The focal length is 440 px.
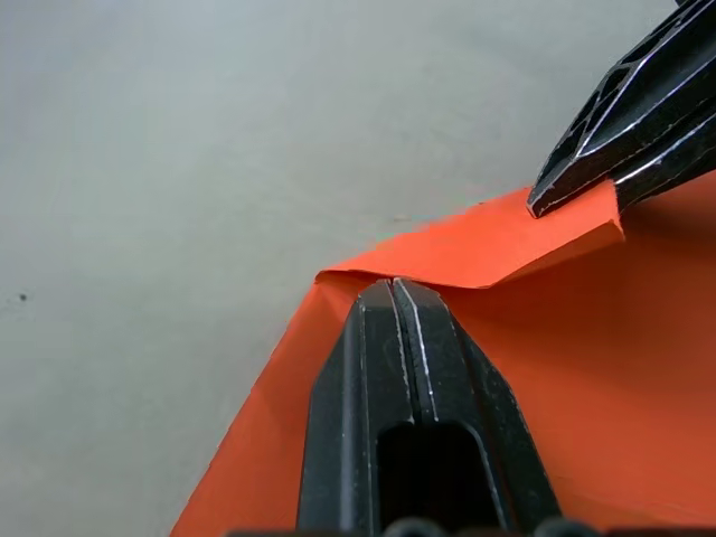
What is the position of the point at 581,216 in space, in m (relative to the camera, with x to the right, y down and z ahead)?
(0.051, -0.012, 0.100)

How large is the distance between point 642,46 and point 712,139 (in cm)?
2.7

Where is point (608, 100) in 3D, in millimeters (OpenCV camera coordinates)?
(58, -39, 101)

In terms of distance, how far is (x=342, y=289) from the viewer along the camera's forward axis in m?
0.11

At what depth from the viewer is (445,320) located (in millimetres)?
71

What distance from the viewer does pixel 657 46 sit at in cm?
9.7

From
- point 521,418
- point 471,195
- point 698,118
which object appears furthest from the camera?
point 471,195

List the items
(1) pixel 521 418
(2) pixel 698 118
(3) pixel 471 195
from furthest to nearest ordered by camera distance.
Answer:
(3) pixel 471 195 > (2) pixel 698 118 > (1) pixel 521 418

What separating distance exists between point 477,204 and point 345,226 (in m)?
0.04

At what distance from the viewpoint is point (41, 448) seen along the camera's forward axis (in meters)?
0.10

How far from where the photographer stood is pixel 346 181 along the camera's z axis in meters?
0.14

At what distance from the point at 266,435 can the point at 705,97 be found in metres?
0.12

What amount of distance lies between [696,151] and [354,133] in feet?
0.31

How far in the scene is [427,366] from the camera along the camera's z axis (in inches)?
2.45

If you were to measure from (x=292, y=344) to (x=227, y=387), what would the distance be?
0.02 meters

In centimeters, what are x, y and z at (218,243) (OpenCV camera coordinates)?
(-3.9, -0.7, 12.3)

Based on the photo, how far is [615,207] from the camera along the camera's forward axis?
96 millimetres

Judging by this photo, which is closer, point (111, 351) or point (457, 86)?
point (111, 351)

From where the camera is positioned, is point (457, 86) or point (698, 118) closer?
point (698, 118)

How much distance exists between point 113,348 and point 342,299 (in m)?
0.06

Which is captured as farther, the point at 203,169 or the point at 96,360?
the point at 203,169

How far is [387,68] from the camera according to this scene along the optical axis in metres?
0.16

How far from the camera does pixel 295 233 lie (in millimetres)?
125
